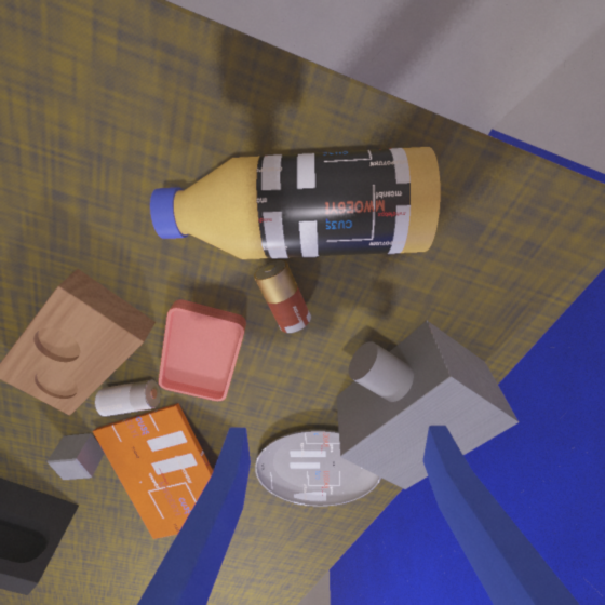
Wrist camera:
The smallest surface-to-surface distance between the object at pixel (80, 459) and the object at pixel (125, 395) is 7 cm.
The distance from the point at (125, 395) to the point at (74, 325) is 8 cm.
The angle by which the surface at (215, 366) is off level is 0 degrees.
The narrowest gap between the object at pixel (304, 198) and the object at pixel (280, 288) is 2 cm.
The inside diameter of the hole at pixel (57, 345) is 4 cm.
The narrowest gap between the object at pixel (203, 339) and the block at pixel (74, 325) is 1 cm.
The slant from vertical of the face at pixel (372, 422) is 0 degrees.
